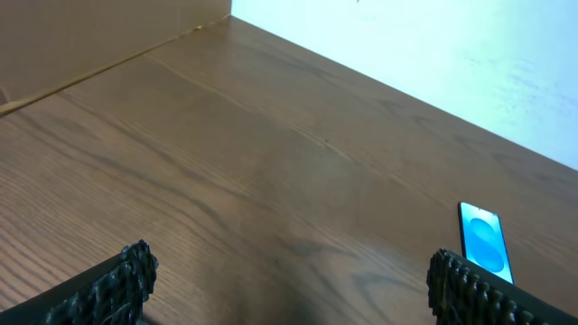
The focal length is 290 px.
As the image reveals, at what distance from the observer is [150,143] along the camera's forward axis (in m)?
0.476

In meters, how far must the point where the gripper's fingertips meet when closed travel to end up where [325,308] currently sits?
0.311

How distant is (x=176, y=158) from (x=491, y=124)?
749 mm

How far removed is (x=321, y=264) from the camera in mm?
403

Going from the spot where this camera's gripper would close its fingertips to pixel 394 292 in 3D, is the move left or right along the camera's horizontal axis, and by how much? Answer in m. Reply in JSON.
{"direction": "right", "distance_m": 0.142}

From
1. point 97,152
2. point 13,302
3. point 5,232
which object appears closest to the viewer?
point 13,302

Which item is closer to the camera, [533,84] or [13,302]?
[13,302]

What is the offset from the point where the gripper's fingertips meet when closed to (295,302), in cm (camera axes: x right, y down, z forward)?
(0.7, 14.0, 26.6)

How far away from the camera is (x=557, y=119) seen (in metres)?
0.674

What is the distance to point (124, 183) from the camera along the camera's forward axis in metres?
0.417

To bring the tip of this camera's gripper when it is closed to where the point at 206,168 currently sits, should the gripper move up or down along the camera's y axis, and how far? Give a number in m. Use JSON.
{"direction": "up", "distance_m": 0.025}

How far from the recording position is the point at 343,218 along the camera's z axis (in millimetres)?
463

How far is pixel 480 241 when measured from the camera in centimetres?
48.5

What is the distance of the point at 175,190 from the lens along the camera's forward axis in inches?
16.89

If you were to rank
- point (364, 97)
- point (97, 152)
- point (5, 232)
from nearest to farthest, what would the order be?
point (5, 232) → point (97, 152) → point (364, 97)

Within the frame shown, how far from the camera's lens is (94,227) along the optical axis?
36.8 cm

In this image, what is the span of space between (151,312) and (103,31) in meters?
0.503

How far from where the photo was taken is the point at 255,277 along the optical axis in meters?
0.372

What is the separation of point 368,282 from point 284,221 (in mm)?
143

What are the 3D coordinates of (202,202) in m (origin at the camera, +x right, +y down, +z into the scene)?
(-0.128, 0.058, 0.425)

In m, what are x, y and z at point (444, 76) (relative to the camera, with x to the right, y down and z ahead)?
(0.380, -0.214, 0.720)

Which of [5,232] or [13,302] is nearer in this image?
[13,302]

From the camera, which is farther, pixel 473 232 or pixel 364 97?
pixel 364 97

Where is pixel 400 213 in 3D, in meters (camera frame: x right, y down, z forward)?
(0.186, 0.086, 0.497)

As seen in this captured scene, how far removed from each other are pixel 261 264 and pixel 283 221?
0.073 meters

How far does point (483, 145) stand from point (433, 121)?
13.0 cm

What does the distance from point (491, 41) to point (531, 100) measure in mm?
171
